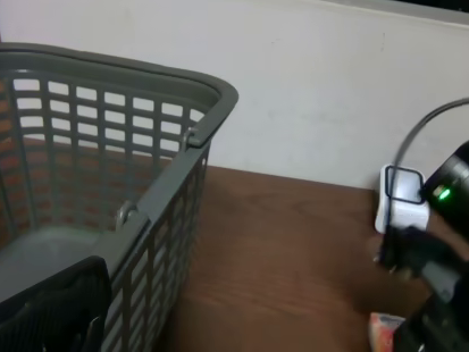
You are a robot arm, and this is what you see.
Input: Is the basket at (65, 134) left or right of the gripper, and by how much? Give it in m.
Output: left: 0.268 metres
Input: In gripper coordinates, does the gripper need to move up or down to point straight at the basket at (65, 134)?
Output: down
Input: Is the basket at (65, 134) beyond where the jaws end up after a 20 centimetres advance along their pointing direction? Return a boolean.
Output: true
